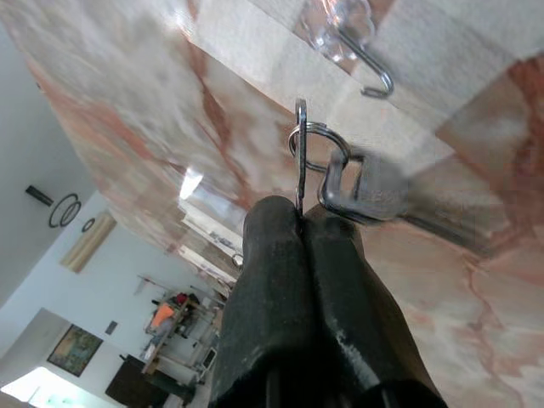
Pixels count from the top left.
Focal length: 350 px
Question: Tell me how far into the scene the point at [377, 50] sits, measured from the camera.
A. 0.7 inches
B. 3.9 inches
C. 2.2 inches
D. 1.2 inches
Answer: B

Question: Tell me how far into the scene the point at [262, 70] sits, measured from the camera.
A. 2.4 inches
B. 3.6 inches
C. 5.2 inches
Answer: C

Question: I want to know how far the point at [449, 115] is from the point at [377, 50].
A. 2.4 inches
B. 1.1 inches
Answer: B

